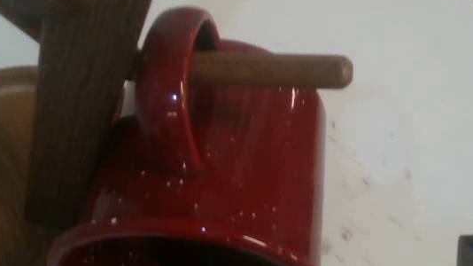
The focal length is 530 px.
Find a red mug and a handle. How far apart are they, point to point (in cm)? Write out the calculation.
Red mug: at (202, 210), depth ≈ 15.5 cm
Handle: at (182, 30), depth ≈ 15.5 cm
Difference in the image plane ≈ 5.2 cm
Depth difference = 15.5 - 15.5 = 0.0 cm
Straight-line distance = √(difference in the image plane² + depth difference²) = √(5.2² + 0.0²) = 5.2 cm
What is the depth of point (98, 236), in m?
0.158
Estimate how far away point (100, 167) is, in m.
0.187
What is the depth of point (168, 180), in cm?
16.0
